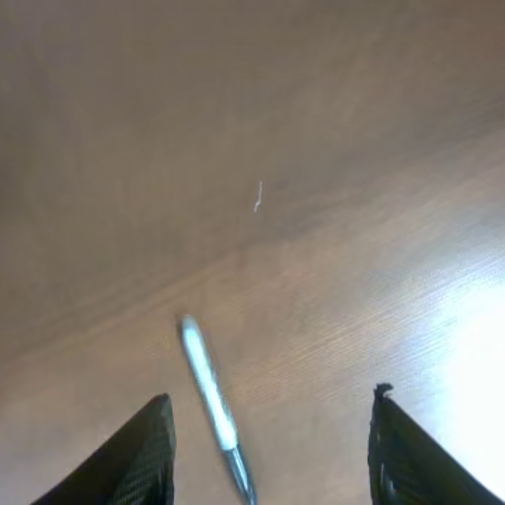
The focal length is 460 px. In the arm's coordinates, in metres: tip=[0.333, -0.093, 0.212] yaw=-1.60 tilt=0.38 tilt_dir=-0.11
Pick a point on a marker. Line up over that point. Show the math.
Marker: at (191, 335)
Where the gripper would land: (264, 286)
Gap right in the image ≈ -0.051 m
Gap up in the image ≈ -0.035 m
Image right, in the arm's axes = (cos(yaw), sin(yaw)) = (cos(-1.60), sin(-1.60)) = (-0.029, -1.000)
Image up, in the arm's axes = (-sin(yaw), cos(yaw)) = (1.000, -0.029)
Move = gap right × image right + gap up × image up = -0.051 × (-0.029, -1.000) + (-0.035) × (1.000, -0.029) = (-0.034, 0.052) m
Goal = tip + move = (0.333, -0.093) + (-0.034, 0.052) = (0.299, -0.041) m
Length of the move = √((-0.034)² + 0.052²) = 0.062 m
Lined up already (within 0.02 m)? 0.062 ≥ 0.02, so no
